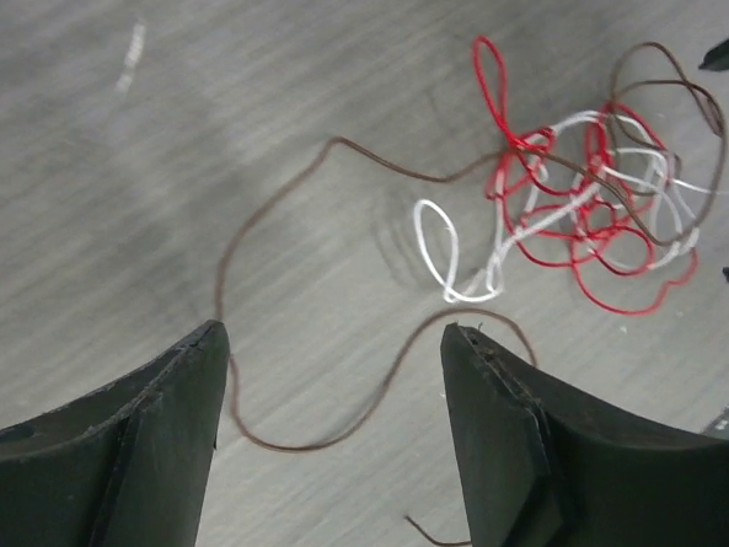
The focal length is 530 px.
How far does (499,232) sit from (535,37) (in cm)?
9.1

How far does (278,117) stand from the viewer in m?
0.202

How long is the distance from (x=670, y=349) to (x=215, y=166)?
1.001 ft

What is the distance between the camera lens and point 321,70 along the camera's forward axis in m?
0.204

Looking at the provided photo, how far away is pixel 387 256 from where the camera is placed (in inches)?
9.32

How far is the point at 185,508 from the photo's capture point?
106 millimetres

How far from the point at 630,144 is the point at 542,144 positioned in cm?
6.2

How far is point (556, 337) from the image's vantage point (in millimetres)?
296

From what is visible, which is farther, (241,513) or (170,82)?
(241,513)

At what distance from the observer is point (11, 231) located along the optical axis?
172 mm

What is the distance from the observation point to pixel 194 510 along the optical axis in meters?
0.113

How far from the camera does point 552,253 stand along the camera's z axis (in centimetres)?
28.0

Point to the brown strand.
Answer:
(220, 295)

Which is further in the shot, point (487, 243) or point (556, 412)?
point (487, 243)

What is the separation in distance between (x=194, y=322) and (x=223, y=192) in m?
0.052

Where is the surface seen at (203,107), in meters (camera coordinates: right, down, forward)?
(-0.058, -0.060, 0.189)

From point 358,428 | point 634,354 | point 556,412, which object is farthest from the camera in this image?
point 634,354

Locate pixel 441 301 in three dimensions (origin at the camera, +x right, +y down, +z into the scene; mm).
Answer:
(37, 13, 256)
